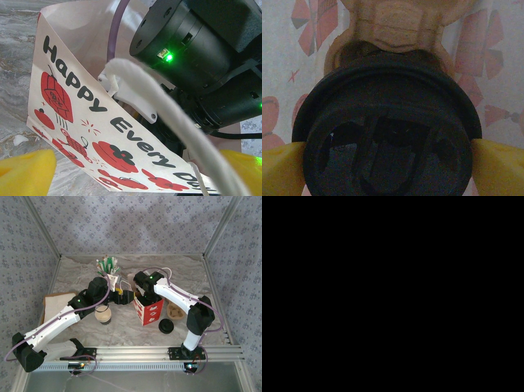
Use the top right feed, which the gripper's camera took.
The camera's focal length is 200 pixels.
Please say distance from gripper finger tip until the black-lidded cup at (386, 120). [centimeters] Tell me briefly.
Roughly 2.6 centimeters.

